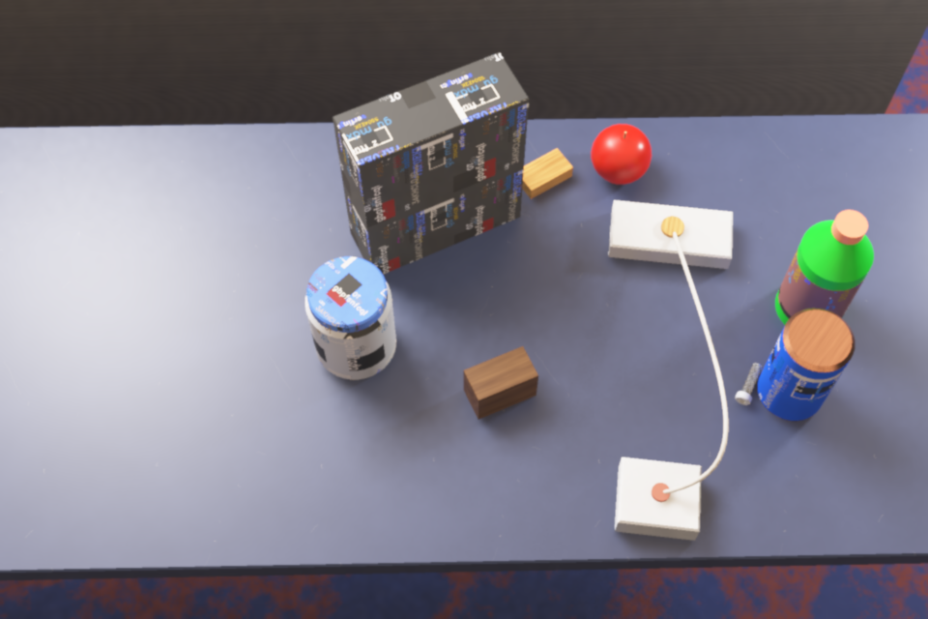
Q: From where this photo was taken, how far away is the box at (x=434, y=162)?
A: 3.9 feet
Q: From the camera's point of view, is the bolt at (x=748, y=385) more than 2 feet away?
A: Yes
Q: Tell me the distance from the viewpoint to the block at (x=501, y=382).
A: 4.0 feet
Q: How far back from the lens is the bottle at (x=826, y=267)?
A: 3.9 feet
